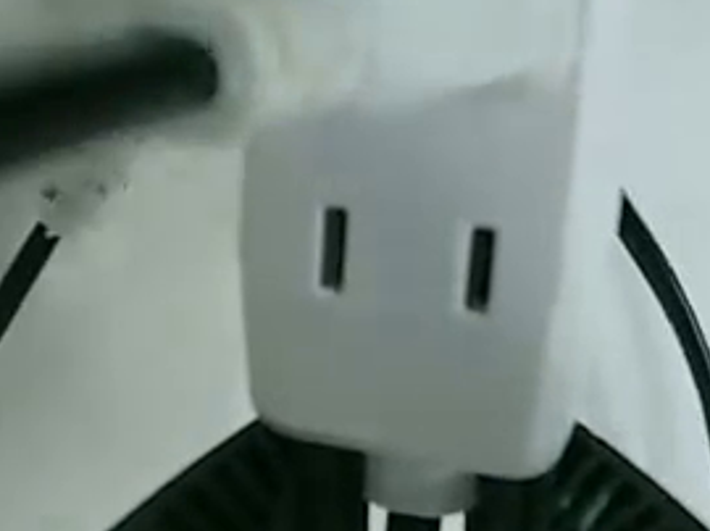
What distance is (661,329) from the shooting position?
0.187 m

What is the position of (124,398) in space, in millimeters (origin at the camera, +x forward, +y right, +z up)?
(157, -29, -17)

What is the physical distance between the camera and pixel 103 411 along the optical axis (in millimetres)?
156

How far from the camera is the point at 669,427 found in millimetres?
185

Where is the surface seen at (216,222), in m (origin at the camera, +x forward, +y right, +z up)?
(0.163, -0.019, 0.006)

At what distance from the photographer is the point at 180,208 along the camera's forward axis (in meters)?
0.161

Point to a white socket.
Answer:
(411, 266)

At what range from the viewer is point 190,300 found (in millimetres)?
161

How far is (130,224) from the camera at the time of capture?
15.8cm

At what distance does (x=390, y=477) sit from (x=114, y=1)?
0.256ft

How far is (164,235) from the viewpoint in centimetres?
16.0

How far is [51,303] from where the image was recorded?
6.10 inches
